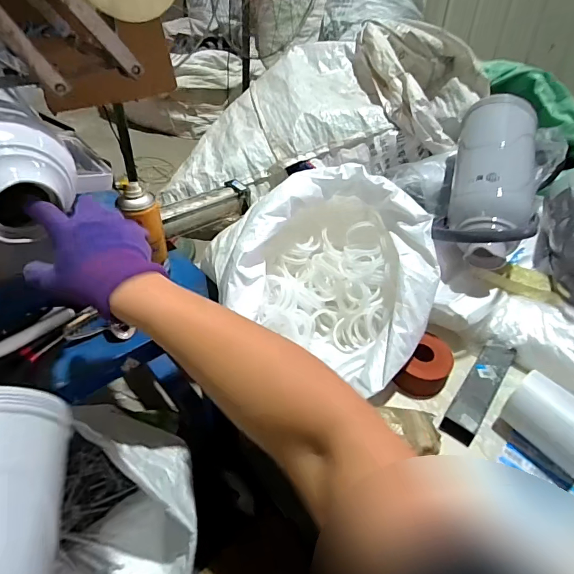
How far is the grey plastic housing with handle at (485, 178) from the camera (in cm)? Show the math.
Edge pixels: (486, 97), (486, 243)
True size ≈ 28.9 cm
Size in the image = 243 - 97 = 146 px
Focal length ≈ 400 px
Distance = focal length * true size / size in the image = 400 * 28.9 / 146 = 79.2 cm
